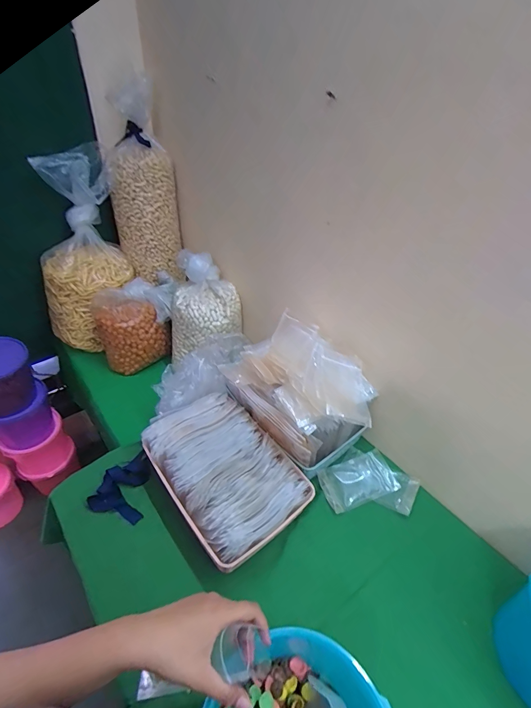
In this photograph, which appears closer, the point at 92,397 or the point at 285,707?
the point at 285,707

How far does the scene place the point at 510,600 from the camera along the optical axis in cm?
58.5

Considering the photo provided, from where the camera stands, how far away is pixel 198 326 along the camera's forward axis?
99.7 centimetres

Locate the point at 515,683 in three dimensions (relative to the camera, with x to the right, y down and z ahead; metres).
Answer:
(0.383, 0.503, 0.531)

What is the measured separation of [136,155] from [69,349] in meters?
0.737

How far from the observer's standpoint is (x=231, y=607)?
392 millimetres

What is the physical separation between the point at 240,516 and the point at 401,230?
711mm

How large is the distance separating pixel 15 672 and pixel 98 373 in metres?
1.225

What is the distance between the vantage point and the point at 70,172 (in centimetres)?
107.4

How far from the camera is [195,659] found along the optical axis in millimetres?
354

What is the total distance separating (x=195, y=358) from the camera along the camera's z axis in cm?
87.5

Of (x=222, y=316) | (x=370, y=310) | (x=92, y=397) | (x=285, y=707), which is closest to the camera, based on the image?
(x=285, y=707)

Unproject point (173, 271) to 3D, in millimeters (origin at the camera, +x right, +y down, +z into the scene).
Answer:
(-323, -290, 1226)

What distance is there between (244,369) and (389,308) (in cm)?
33.1

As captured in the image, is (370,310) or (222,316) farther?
(222,316)

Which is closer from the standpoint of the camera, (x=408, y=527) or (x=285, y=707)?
(x=285, y=707)

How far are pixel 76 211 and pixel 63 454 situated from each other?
874 mm

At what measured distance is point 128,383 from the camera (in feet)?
5.021

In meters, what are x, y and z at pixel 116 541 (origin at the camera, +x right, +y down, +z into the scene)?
(-0.290, 0.366, 0.677)

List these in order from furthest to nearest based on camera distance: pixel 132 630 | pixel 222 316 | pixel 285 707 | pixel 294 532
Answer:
pixel 222 316
pixel 294 532
pixel 285 707
pixel 132 630

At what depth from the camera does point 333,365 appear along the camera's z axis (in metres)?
0.738

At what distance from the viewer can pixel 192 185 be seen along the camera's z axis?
3.664 ft

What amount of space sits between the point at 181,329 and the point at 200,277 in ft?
0.566
